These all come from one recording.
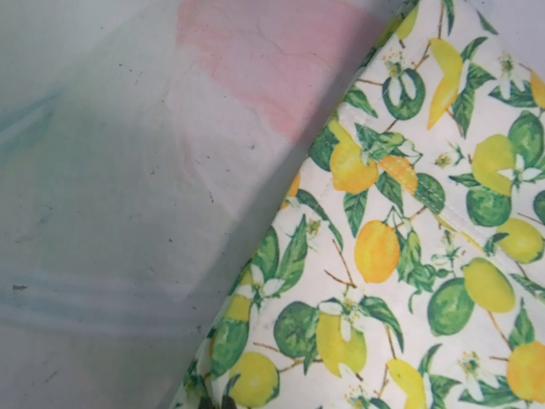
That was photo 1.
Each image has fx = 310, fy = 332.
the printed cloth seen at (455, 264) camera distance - 152 mm
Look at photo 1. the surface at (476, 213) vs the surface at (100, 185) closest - the surface at (100, 185)
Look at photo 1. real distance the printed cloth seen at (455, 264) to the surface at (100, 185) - 152 mm
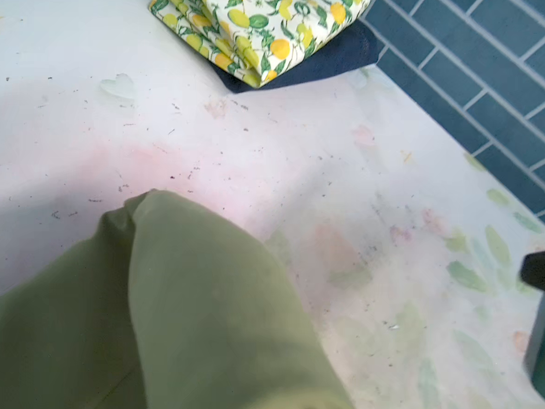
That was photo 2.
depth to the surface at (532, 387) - 333 mm
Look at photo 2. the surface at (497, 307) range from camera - 366 mm
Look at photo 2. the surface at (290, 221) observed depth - 297 mm
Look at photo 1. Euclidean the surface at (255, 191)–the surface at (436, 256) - 84 mm
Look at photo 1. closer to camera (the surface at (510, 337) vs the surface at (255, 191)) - the surface at (255, 191)
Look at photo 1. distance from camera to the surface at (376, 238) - 140 mm
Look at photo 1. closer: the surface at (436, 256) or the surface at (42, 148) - the surface at (42, 148)
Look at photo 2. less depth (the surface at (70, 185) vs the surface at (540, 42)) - the surface at (70, 185)
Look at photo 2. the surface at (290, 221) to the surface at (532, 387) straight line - 272 mm
